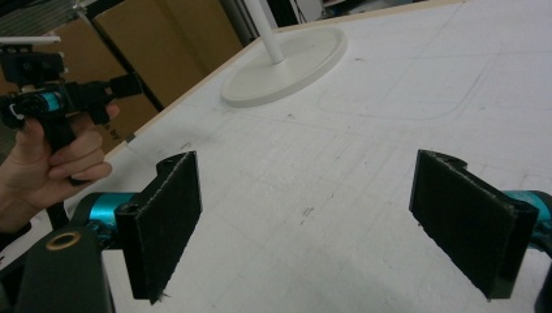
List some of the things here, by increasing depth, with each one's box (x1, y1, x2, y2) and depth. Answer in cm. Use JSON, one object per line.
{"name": "white round stand", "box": [221, 27, 346, 107], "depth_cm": 40.6}
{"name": "brown cardboard box", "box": [0, 20, 158, 151], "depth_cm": 152.3}
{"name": "brown cardboard box", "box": [94, 0, 242, 107], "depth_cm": 173.3}

